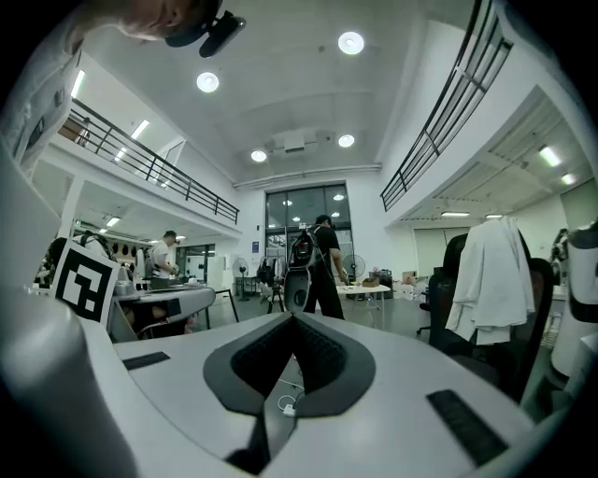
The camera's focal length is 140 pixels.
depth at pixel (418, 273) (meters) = 4.0
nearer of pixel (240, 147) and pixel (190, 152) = pixel (190, 152)
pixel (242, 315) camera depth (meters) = 2.9
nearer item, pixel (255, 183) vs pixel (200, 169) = pixel (200, 169)
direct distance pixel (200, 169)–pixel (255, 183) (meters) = 2.3
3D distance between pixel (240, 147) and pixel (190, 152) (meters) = 1.8
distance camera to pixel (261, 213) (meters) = 5.6
